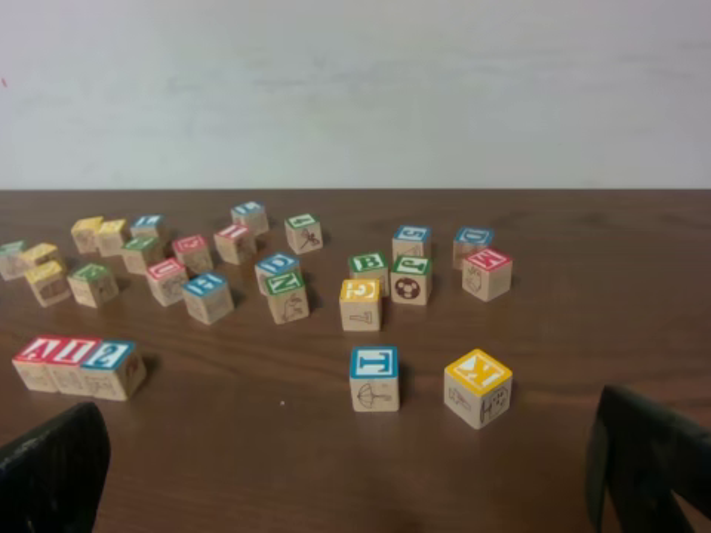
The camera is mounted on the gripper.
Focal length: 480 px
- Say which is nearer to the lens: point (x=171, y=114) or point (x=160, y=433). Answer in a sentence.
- That's point (x=160, y=433).
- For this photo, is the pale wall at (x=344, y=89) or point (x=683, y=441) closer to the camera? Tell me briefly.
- Closer: point (x=683, y=441)
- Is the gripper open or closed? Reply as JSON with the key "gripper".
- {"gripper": "open"}
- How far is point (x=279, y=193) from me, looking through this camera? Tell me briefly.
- Around 25.6 inches.
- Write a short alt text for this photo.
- Wooden letter blocks with colourful faces are scattered across a dark brown tabletop in front of a pale wall.
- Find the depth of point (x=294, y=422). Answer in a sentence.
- I'd estimate 12.3 inches.
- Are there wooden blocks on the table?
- Yes, there are.
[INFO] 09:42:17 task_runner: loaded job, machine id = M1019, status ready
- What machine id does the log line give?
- The log line gives the machine id as M1019.
